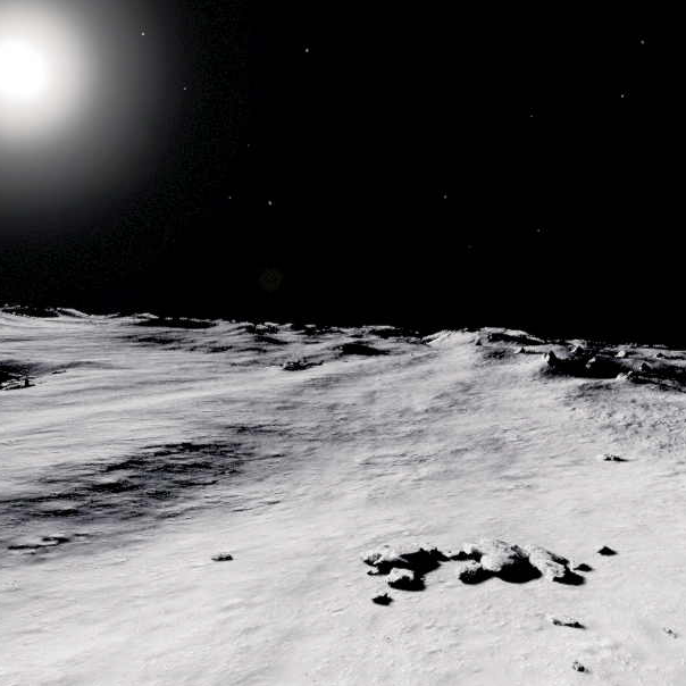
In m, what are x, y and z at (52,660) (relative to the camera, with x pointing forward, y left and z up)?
(9.11, 7.24, -7.93)

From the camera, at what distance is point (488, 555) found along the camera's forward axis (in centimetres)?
1255

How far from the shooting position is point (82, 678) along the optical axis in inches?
328

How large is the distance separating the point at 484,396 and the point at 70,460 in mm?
56622

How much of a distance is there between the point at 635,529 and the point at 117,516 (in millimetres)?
24624

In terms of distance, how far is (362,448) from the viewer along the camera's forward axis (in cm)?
3768

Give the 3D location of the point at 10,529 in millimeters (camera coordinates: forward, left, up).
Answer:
(16921, 15507, -8764)

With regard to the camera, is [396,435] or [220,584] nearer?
[220,584]

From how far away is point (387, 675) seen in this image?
7.62 meters

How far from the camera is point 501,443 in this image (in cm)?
3928

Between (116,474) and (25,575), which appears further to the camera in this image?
(116,474)

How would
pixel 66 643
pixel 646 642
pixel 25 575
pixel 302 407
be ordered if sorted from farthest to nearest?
pixel 302 407 → pixel 25 575 → pixel 66 643 → pixel 646 642

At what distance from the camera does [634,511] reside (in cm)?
1773

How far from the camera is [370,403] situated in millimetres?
62216

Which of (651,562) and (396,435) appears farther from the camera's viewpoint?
(396,435)

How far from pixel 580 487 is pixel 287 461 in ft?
71.8

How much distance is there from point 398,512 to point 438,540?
4.86 m

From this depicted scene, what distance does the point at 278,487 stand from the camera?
26317 mm

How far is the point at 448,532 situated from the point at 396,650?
8916 mm

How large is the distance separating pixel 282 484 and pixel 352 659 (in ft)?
64.5

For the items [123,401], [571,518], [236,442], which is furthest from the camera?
[123,401]

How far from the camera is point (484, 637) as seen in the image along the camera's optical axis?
862 centimetres

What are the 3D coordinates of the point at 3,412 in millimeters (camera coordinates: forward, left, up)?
(55350, 52095, -10891)
